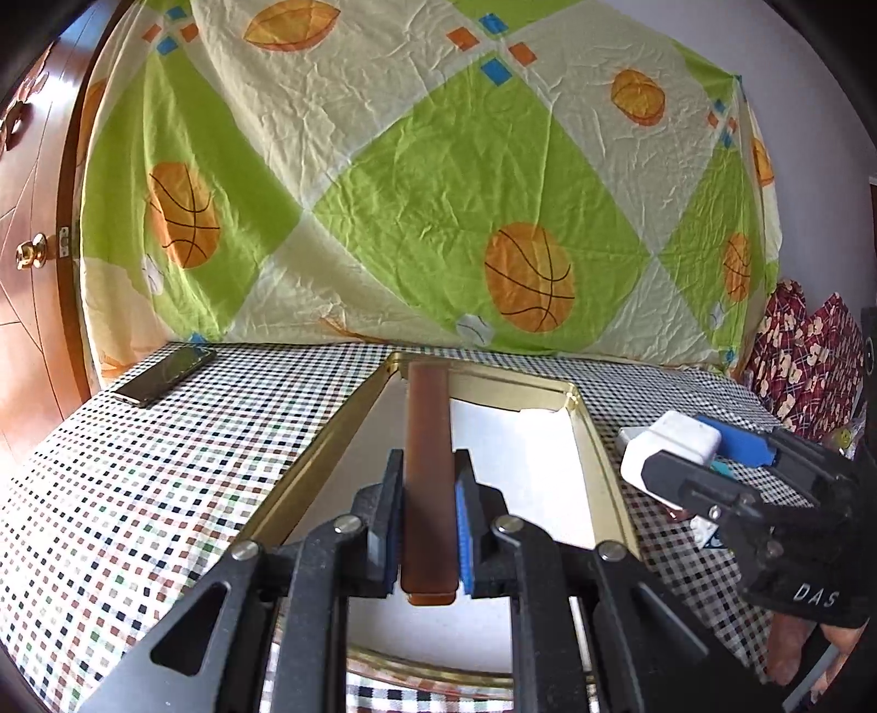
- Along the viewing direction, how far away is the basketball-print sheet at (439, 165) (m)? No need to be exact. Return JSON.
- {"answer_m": 0.37}
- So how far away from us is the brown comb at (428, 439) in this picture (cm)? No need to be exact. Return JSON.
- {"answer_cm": 11}
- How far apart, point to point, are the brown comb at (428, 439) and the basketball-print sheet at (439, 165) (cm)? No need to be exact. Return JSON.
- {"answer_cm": 38}
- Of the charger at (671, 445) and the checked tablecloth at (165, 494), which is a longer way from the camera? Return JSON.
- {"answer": "checked tablecloth"}
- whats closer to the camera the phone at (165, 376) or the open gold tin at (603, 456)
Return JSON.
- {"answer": "open gold tin"}
